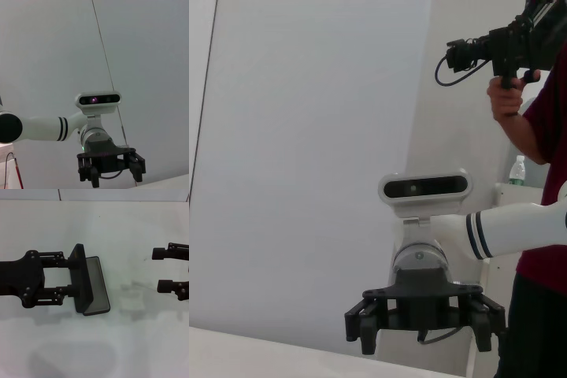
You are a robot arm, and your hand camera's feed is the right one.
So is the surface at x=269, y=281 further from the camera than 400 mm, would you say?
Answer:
yep
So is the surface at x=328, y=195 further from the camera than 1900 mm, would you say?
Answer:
nope
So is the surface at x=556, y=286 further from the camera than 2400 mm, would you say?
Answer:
nope
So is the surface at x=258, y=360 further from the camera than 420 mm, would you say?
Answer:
yep
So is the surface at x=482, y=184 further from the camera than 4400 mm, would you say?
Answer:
nope
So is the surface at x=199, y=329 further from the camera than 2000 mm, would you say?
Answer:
nope
